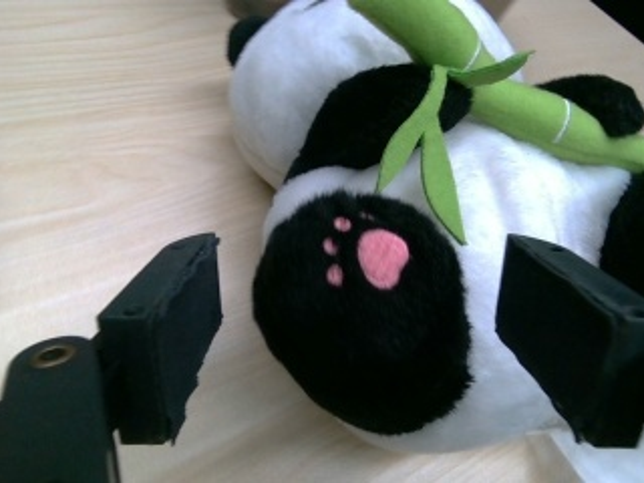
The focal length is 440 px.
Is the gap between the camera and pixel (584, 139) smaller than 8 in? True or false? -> true
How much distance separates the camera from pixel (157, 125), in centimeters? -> 24.4 cm
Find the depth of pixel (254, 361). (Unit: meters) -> 0.187 m
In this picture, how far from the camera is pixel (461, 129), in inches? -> 6.2 in
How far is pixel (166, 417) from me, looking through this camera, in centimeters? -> 7.1 cm
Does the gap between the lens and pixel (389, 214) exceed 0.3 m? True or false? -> false
